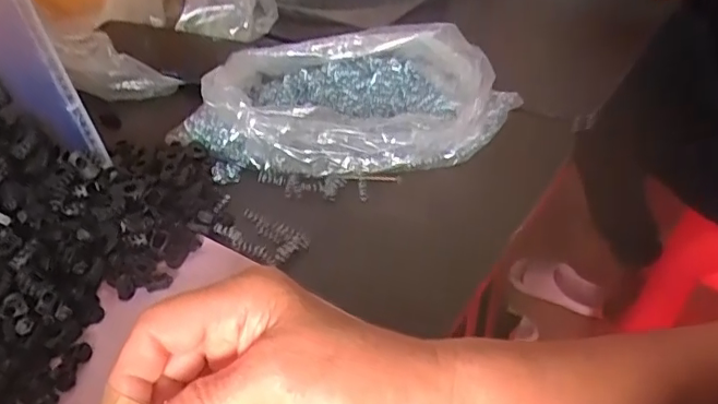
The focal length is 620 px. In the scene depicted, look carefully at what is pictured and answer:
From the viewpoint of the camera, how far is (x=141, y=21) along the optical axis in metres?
0.612

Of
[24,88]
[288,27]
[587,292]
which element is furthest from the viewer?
[587,292]

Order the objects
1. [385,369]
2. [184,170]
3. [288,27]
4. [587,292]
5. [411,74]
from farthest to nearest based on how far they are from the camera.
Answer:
[587,292], [288,27], [411,74], [184,170], [385,369]

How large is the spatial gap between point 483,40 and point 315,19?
0.171 meters

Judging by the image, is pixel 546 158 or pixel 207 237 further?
pixel 546 158

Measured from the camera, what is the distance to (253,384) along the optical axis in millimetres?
234

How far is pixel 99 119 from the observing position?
0.519 metres

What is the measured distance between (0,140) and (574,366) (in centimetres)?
36.0

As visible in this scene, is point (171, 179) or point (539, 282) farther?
point (539, 282)

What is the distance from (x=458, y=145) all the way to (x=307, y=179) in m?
0.114

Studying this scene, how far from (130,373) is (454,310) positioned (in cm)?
45.1

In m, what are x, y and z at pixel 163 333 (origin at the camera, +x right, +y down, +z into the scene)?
(-0.079, 0.053, 0.249)

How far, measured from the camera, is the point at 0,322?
1.085ft

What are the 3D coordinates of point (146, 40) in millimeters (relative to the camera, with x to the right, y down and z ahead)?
(-213, -161, 618)

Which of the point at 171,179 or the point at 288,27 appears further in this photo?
the point at 288,27

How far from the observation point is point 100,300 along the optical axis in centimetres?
36.4

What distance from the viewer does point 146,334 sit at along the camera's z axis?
0.249 metres

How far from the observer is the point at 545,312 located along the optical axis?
1267 mm

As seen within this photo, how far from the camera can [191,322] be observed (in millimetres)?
249

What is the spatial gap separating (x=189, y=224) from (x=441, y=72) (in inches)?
8.83

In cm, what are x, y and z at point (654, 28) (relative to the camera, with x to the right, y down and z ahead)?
(28.6, -16.8, 59.8)

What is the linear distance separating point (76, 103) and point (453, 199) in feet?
0.974

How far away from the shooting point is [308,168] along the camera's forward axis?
17.26 inches
